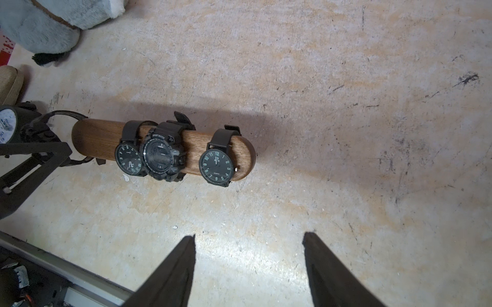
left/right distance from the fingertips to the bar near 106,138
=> Looks like 0.186 metres left.
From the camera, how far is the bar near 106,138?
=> 0.223 metres or so.
